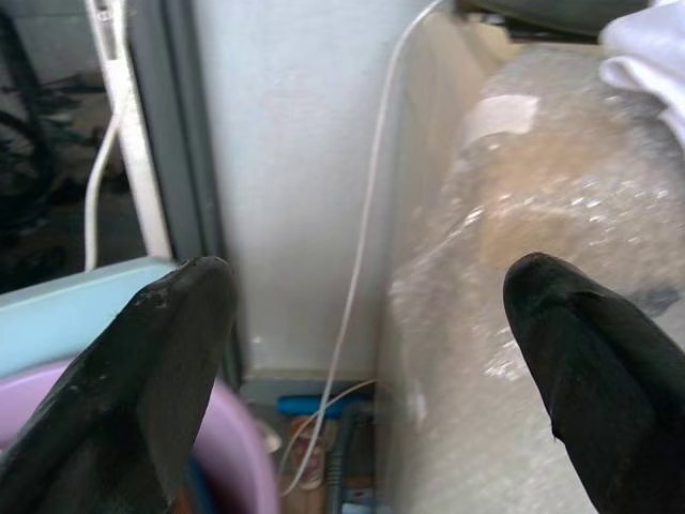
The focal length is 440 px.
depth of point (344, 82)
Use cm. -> 65.9 centimetres.
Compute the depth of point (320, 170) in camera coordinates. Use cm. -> 74.3 centimetres.
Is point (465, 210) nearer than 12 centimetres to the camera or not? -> Nope.
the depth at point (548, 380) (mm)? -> 83 millimetres.
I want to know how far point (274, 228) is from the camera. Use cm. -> 81.1 centimetres.
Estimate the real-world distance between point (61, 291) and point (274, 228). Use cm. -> 44.4 centimetres.
